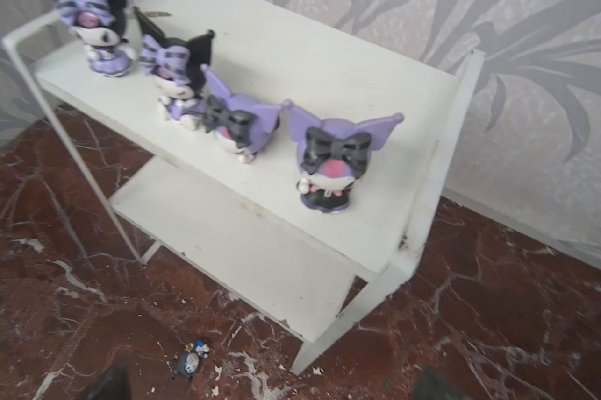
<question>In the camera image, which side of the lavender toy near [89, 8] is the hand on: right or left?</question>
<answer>right</answer>
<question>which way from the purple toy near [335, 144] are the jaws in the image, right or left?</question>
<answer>left</answer>
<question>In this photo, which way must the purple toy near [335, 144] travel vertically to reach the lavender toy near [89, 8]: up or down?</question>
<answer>up</answer>
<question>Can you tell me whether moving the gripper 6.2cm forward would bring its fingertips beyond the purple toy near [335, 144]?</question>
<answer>no</answer>
